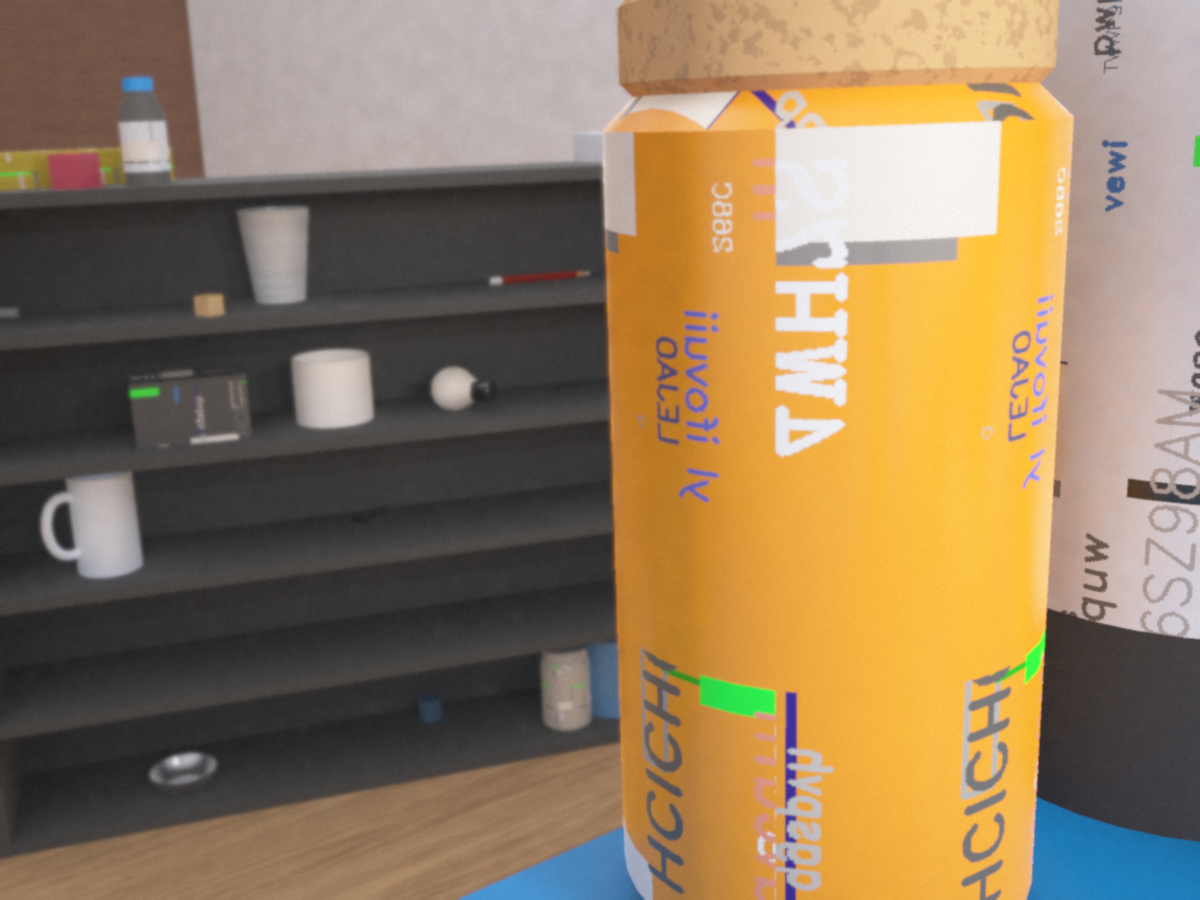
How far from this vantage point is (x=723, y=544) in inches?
7.46

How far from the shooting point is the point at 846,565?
0.18m

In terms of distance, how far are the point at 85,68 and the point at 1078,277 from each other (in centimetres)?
390.6

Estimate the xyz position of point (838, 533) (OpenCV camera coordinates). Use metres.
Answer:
(0.033, 0.012, 0.183)

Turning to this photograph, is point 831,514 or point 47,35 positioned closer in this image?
point 831,514

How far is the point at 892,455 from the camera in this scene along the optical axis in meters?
0.18

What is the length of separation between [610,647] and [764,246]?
1584 mm

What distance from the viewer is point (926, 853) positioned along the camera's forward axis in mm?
197

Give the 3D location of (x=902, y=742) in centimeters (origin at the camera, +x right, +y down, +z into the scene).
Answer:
(4.4, 4.2, 19.1)

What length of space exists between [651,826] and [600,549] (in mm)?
1634

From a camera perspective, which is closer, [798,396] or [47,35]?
[798,396]

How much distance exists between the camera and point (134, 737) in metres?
1.69

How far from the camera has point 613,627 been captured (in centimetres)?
168.6

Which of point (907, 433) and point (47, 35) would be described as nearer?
point (907, 433)

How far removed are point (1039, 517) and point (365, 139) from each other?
12.535 ft

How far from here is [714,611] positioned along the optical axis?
0.19 m

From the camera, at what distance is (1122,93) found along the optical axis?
22.0 cm

